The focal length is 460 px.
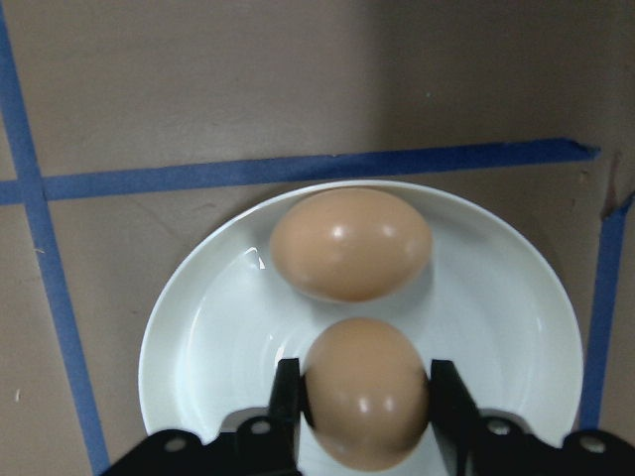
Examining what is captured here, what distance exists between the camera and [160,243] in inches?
7.64

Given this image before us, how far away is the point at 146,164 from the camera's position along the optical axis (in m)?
0.185

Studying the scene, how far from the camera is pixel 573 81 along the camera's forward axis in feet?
0.579

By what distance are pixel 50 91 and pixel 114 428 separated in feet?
0.505

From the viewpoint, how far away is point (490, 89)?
0.177 m

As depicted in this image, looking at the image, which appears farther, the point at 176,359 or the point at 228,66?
the point at 176,359

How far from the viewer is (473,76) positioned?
17.6cm

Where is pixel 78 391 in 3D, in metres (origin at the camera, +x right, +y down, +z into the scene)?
(-0.113, 0.071, 0.214)

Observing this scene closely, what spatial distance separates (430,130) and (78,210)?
14.7 centimetres

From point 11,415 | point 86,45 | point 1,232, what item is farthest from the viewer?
point 11,415

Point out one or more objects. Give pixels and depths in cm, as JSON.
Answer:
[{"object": "plate", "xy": [178, 327], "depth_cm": 19.5}]

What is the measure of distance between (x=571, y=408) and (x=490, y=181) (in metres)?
0.103

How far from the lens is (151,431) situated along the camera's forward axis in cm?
20.1

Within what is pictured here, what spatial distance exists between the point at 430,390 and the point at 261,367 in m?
0.086

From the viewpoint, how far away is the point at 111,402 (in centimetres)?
21.5

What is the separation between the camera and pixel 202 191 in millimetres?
188

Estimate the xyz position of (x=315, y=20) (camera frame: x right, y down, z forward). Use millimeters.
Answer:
(-3, -81, 170)

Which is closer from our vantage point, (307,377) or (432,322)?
(307,377)
